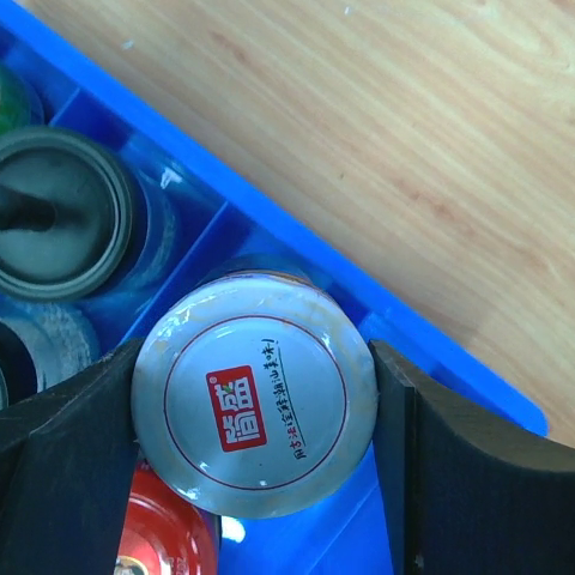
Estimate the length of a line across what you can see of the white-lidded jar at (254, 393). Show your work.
Physical size ≈ 6.1 cm
Endpoints: (254, 272), (254, 518)
Apparent size = 518 - 272 = 246 px
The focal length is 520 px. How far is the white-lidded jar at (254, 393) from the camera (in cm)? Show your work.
Depth = focal length · physical size / apparent size = 520 · 6.1 / 246 = 12.9 cm
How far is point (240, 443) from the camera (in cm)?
12.6
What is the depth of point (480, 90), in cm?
30.0
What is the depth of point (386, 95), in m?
0.297
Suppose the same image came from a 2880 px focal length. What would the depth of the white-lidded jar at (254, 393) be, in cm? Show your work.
Depth = focal length · physical size / apparent size = 2880 · 6.1 / 246 = 71.4 cm
